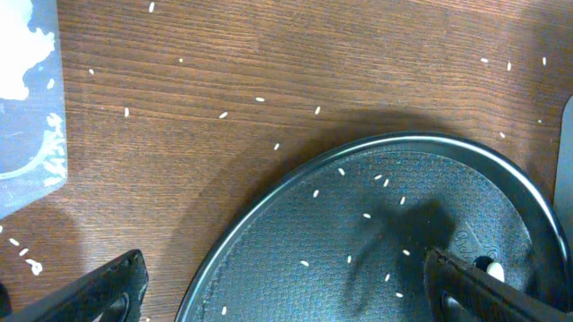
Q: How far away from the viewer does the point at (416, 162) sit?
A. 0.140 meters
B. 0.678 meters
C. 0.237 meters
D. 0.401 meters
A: C. 0.237 meters
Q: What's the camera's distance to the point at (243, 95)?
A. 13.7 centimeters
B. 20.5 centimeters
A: B. 20.5 centimeters
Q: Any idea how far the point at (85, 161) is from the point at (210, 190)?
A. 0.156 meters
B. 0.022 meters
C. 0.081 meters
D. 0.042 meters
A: C. 0.081 meters
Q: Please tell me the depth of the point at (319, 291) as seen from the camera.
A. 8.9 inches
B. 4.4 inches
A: A. 8.9 inches
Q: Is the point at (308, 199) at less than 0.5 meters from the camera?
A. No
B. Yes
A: B. Yes
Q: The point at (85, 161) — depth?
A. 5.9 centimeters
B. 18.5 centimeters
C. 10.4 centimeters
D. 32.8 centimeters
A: B. 18.5 centimeters
